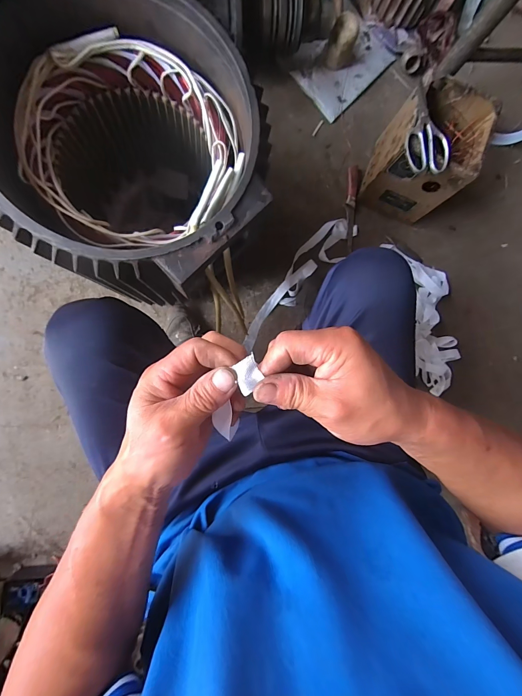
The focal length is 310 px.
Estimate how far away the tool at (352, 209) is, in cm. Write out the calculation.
Opposite edges: (354, 165), (347, 254)
Physical span across the line of sight ≈ 25.6 cm
Apparent span = √((354 − 347)² + (254 − 165)²) = 89 px
Distance from the camera = focal length × physical span ÷ apparent span = 310 × 25.6 ÷ 89 = 89.2 cm
